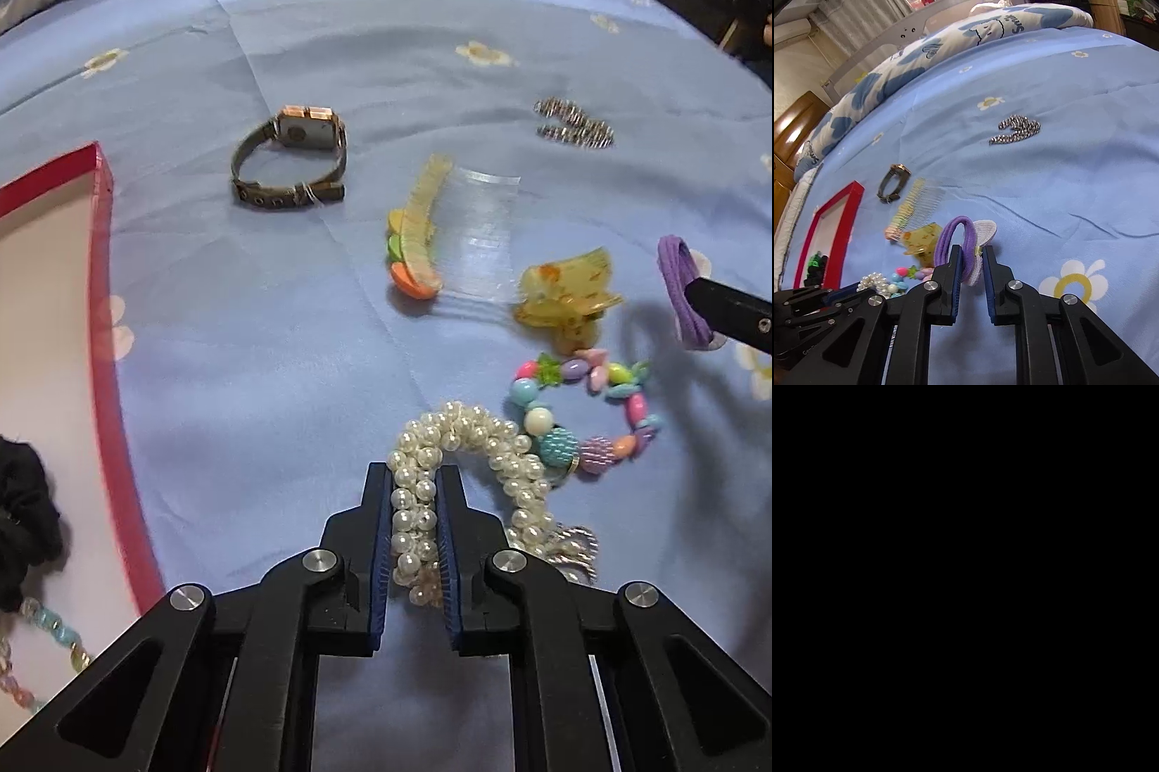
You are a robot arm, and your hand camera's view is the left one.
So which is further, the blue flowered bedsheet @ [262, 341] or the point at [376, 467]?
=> the blue flowered bedsheet @ [262, 341]
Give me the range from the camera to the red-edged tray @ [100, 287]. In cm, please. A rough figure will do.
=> 14 centimetres
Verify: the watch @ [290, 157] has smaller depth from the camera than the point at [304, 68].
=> yes
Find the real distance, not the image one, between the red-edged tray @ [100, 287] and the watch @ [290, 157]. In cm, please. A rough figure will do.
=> 11 centimetres
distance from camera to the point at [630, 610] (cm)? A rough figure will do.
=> 6 centimetres
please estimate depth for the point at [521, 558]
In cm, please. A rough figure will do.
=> 8 centimetres
